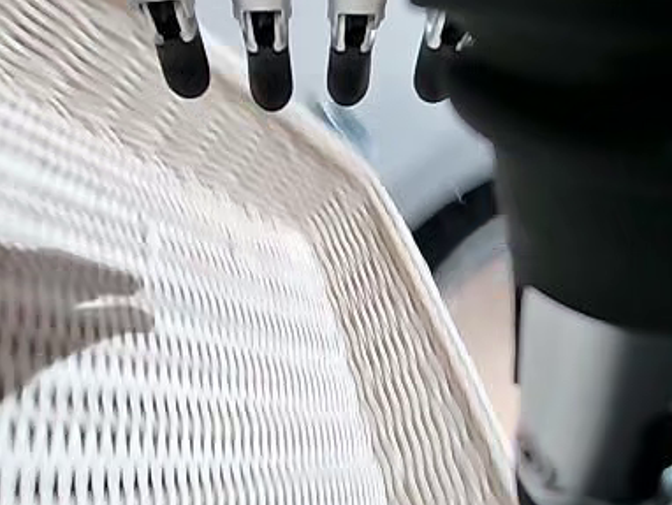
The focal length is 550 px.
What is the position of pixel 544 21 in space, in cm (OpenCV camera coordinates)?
(1.9, -2.1, 5.2)

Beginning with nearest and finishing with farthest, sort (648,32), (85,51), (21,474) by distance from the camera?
(648,32) → (21,474) → (85,51)

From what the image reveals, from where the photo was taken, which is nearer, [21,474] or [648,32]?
[648,32]

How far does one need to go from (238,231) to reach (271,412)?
10.4 cm

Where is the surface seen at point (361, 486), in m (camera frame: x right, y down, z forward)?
(0.012, 0.112, 0.267)

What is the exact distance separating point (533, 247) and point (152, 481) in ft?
0.532

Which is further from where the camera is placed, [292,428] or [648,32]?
[292,428]

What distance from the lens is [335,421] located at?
0.279 metres

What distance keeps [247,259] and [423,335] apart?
0.108 meters

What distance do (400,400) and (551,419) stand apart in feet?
0.764

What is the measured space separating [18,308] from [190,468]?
0.083m

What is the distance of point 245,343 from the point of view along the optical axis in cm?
25.8

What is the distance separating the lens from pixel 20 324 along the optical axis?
6.69 inches

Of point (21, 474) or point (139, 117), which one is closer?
point (21, 474)

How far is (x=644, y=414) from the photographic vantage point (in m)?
0.072

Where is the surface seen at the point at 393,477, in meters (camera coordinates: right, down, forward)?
(0.028, 0.114, 0.286)

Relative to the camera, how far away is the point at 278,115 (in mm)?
335

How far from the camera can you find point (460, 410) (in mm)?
294

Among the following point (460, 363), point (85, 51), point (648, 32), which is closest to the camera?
point (648, 32)

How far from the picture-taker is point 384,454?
0.292 meters

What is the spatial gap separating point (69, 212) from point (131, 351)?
0.206 feet

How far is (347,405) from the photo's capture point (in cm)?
29.6

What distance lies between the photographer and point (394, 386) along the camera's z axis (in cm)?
30.8
